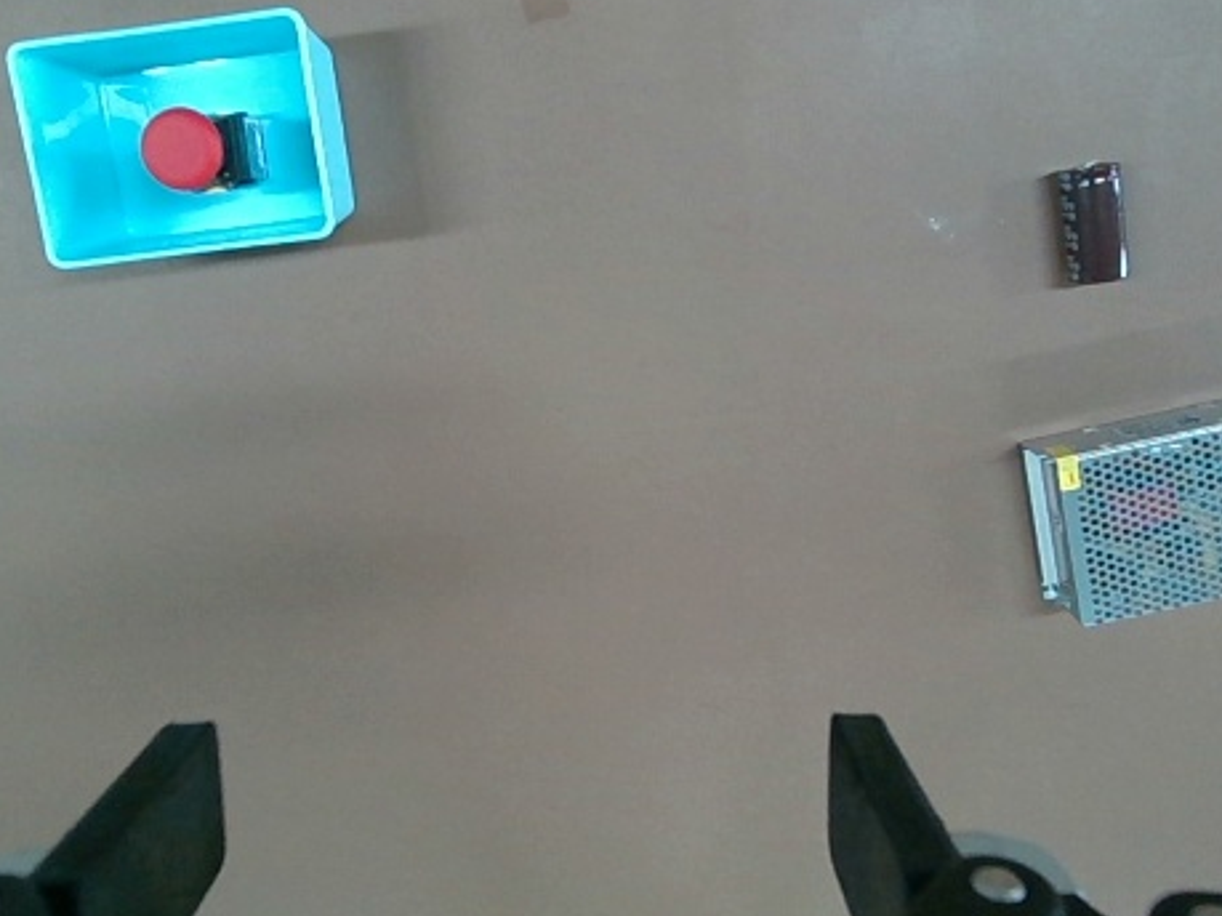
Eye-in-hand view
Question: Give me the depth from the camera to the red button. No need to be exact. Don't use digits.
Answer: four hundred eighty-eight millimetres

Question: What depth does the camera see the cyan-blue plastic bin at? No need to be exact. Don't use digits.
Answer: five hundred forty-two millimetres

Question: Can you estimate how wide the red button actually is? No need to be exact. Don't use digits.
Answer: thirty-nine millimetres

